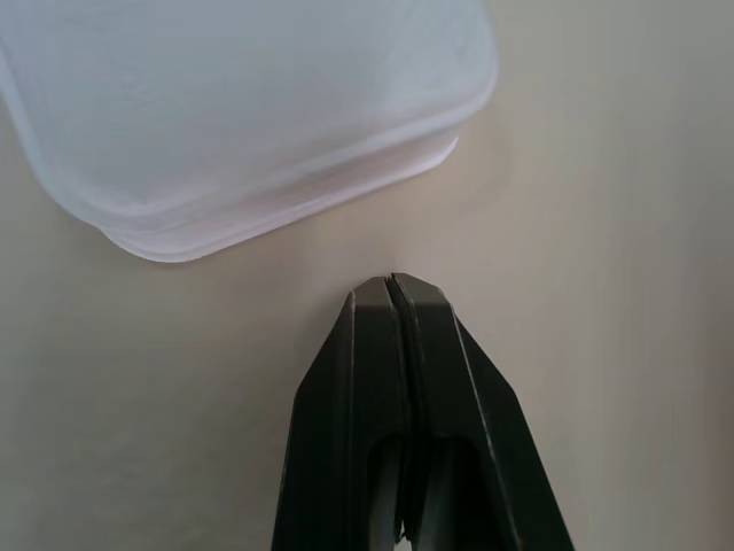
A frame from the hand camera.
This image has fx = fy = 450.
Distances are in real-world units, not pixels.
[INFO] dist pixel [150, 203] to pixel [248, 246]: 2.0 cm
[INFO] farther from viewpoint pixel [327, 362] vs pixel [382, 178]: Pixel [382, 178]
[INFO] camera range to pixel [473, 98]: 9.4 cm
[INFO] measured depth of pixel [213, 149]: 8.6 cm
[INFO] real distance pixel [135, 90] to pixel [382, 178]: 5.1 cm
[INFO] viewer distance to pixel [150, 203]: 8.2 cm
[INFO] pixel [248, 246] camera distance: 9.4 cm
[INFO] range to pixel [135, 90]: 8.2 cm
